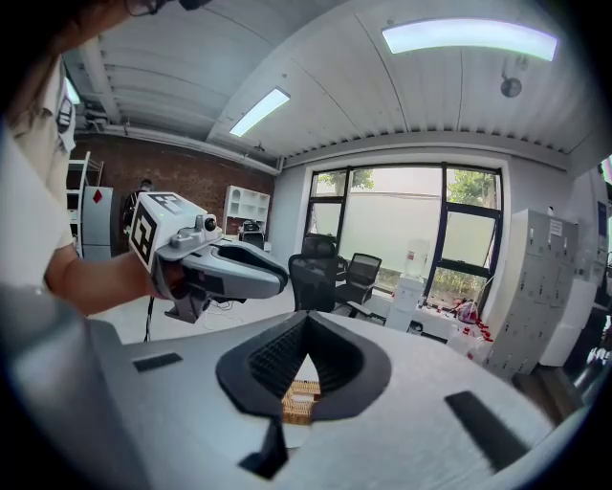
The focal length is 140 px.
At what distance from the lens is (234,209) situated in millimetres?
2884

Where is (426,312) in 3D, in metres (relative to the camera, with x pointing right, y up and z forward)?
(1.620, -1.022, 1.565)

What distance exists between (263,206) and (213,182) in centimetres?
127.5

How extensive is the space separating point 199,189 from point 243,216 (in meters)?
1.11

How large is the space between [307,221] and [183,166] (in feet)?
9.70

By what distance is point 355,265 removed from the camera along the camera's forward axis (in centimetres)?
223.1

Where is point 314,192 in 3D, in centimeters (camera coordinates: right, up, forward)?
(9.7, 111.0, 333.2)

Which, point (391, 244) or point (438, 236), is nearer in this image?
point (438, 236)

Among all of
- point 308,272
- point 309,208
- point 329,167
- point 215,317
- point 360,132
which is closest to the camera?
point 308,272

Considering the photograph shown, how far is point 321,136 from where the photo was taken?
2279mm

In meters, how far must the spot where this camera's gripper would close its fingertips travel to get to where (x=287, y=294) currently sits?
2.67

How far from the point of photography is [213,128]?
179.2 cm

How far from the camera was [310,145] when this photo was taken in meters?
2.68

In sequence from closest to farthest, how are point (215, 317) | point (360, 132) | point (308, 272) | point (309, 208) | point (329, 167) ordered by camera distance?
1. point (308, 272)
2. point (215, 317)
3. point (360, 132)
4. point (329, 167)
5. point (309, 208)

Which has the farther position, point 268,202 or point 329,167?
point 268,202

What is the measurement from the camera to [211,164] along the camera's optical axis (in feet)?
8.30

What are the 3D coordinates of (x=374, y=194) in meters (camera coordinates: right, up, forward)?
(1.189, 0.827, 2.475)

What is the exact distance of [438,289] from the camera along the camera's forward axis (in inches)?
66.27

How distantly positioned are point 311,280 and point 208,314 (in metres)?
1.51

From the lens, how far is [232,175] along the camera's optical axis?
115.47 inches

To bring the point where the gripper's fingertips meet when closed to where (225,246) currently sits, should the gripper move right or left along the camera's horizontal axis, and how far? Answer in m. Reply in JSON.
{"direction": "left", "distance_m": 0.102}

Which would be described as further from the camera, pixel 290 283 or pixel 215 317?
pixel 290 283

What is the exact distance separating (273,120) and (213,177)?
175.0 centimetres

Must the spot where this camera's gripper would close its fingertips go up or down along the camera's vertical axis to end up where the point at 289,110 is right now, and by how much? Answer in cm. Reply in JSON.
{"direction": "up", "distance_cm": 192.8}

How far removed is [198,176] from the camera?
7.851ft

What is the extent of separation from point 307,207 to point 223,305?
262.6cm

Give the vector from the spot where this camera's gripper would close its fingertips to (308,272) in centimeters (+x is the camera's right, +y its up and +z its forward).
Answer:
(-0.7, -22.0, 107.0)
